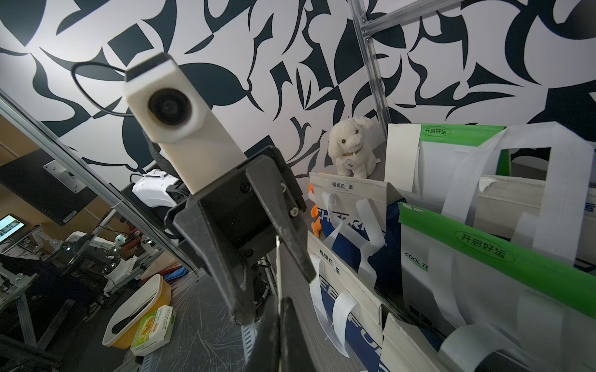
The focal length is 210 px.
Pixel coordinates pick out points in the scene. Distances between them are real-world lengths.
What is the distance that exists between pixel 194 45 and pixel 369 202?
0.65 meters

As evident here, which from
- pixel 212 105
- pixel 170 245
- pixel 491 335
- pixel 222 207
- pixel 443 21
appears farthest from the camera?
pixel 170 245

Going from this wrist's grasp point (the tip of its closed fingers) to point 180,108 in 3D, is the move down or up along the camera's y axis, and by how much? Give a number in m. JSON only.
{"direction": "up", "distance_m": 0.095}

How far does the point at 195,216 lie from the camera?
0.440 feet

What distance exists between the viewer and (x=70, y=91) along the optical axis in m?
0.58

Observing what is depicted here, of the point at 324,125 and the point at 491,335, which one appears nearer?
the point at 491,335

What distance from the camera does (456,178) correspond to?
0.28 m

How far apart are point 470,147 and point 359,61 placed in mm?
604

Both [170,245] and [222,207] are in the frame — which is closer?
[222,207]

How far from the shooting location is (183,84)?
119mm

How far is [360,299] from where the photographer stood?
263 mm

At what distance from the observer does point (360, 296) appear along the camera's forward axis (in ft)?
0.85

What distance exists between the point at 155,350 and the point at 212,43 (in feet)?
3.09

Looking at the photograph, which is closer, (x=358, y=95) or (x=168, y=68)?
(x=168, y=68)

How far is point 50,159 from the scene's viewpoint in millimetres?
660

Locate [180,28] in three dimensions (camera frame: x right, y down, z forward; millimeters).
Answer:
(-308, -431, 602)

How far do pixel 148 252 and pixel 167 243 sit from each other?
49.3 cm

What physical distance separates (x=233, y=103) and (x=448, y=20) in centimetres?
63.5

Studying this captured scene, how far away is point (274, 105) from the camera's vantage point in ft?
2.52

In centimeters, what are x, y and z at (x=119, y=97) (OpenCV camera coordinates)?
(-49.3, -24.8, 61.4)

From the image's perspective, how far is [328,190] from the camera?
1.556 feet

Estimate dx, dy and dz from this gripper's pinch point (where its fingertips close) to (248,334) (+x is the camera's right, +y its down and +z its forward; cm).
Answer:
(-10.4, 32.4, 47.4)

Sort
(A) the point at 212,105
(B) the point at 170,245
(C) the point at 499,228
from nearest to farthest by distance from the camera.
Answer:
(C) the point at 499,228
(A) the point at 212,105
(B) the point at 170,245

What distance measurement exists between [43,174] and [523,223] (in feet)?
3.70

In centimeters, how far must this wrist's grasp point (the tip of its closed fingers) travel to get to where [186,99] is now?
12.0

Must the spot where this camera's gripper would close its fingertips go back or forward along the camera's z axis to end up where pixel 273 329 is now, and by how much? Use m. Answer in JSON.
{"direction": "back", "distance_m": 0.023}

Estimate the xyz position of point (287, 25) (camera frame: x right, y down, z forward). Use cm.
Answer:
(0.3, -49.9, 68.8)
